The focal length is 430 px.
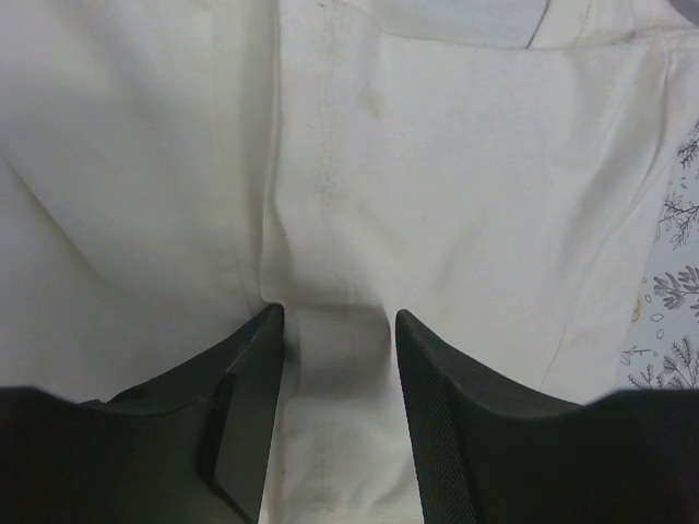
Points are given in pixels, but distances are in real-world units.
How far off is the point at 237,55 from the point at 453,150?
88 mm

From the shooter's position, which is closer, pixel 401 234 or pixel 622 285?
pixel 401 234

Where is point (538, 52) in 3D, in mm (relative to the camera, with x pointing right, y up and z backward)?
(83, 89, -177)

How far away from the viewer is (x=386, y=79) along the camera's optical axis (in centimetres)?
15.7

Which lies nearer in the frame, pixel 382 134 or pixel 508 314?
pixel 382 134

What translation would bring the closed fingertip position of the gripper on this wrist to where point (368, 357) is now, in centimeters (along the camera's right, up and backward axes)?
(1.2, -1.8, -1.7)

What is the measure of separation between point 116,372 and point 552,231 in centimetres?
18.6

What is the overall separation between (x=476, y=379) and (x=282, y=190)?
8.8 centimetres

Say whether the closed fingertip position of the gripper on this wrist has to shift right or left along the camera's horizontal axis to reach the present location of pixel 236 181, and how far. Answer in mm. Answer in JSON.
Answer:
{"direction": "left", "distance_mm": 33}

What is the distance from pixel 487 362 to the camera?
19.8 centimetres

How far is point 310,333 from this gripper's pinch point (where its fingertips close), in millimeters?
15

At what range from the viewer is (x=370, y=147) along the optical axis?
0.512 ft

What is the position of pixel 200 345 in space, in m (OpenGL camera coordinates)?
(-0.049, -0.028, -0.149)

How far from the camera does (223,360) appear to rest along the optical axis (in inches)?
3.68

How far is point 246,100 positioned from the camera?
14.0 cm

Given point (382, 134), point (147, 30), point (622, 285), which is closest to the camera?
point (147, 30)

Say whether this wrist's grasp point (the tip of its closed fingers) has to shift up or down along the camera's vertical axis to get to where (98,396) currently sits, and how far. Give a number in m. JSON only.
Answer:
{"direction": "down", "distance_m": 0.025}

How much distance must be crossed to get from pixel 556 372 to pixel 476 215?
9.7 centimetres

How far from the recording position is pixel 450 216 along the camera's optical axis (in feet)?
0.577

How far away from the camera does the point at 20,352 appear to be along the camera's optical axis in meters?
0.129

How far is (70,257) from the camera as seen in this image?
0.430ft

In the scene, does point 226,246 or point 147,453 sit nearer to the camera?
point 147,453

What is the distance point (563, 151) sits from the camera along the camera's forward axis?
19.0 cm

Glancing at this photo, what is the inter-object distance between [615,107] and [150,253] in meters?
0.207

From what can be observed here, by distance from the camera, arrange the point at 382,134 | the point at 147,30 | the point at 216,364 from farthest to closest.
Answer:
the point at 382,134 > the point at 147,30 > the point at 216,364

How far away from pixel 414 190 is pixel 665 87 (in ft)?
0.470

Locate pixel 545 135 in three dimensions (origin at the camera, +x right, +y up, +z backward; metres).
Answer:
(0.089, 0.057, -0.185)
